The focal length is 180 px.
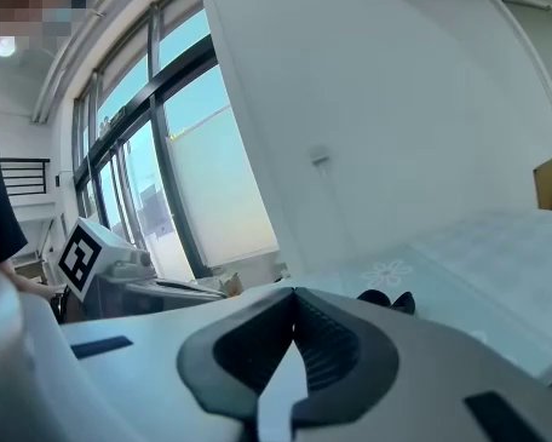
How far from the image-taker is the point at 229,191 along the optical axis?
1.412m

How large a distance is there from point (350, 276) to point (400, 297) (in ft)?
0.789

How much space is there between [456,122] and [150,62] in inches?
108.97

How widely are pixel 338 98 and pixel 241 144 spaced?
2.573 feet

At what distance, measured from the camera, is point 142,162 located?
1697 millimetres

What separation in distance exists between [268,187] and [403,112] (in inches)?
31.93

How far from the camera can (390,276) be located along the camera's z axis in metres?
0.458

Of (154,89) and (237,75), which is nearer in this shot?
(237,75)

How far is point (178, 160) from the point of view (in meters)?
1.535

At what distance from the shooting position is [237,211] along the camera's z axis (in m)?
1.424

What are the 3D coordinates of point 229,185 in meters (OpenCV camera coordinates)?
(-0.366, -0.268, 1.402)

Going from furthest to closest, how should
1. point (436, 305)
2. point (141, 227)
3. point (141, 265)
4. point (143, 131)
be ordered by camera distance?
point (141, 227)
point (143, 131)
point (436, 305)
point (141, 265)

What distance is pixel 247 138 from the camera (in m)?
0.951

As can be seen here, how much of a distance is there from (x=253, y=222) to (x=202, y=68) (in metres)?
1.439

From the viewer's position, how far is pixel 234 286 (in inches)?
48.77

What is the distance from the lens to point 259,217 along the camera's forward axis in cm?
137.7

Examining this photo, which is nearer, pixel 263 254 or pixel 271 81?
pixel 271 81

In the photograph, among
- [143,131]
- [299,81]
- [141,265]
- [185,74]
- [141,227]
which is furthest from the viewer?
[141,227]

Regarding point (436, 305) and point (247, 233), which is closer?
point (436, 305)

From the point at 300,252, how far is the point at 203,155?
1.115 metres

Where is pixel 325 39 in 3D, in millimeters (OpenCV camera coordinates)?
(248, -1023, 718)

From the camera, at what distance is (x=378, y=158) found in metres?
0.769

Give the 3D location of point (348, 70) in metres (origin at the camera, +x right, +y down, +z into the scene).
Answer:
(0.361, -0.787, 0.725)
